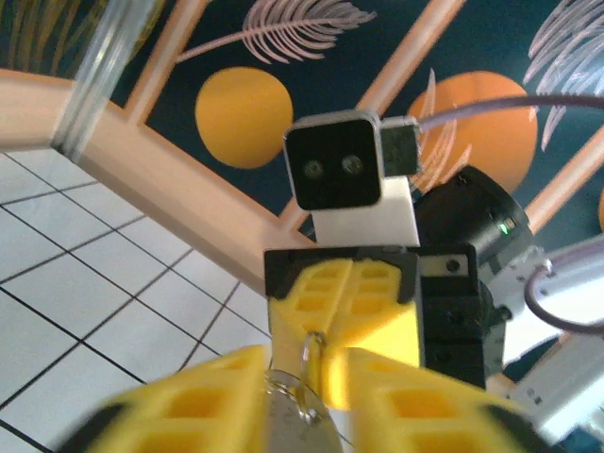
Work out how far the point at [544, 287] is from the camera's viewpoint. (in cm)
28.7 centimetres
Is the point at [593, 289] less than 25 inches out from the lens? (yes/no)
Yes
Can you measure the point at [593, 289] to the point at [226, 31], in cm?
62.7 centimetres
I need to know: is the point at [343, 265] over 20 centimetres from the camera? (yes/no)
No
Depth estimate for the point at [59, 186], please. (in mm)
564 millimetres
